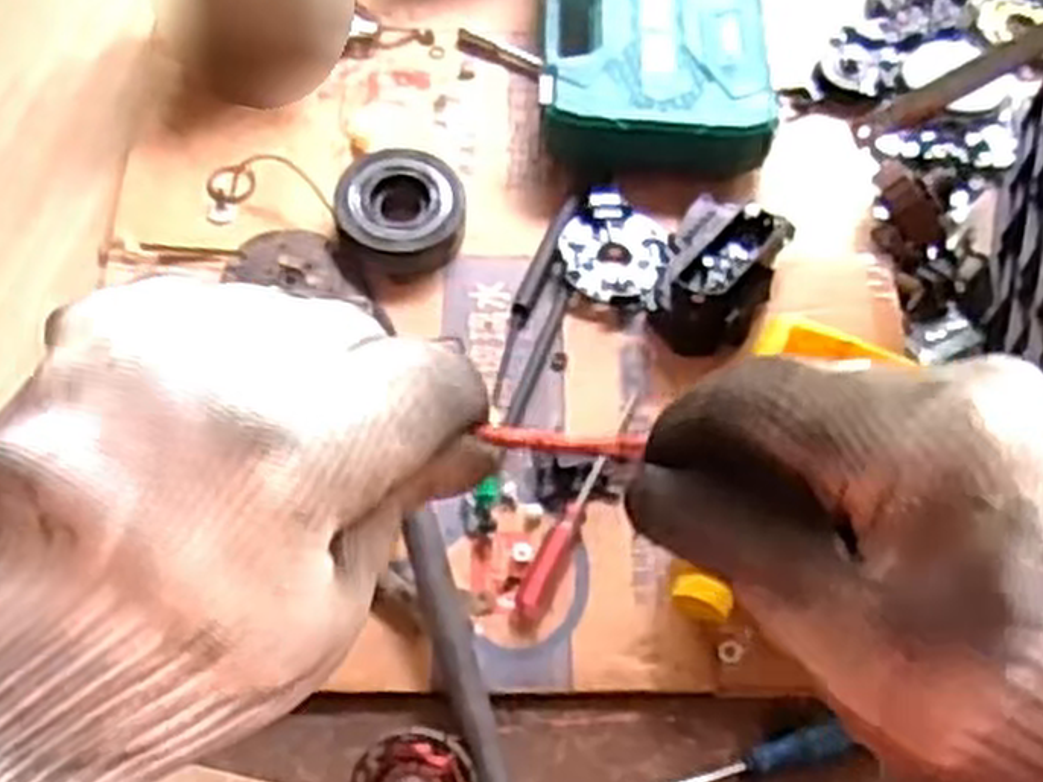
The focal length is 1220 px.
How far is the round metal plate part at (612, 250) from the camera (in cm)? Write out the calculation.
Edges: (629, 202), (577, 297)
True span: about 8.6 cm
Span in the image = sqrt((629 - 577)^2 + (297 - 202)^2) = 108 px
Depth = focal length * true span / span in the image = 1220 * 8.6 / 108 = 97.1 cm
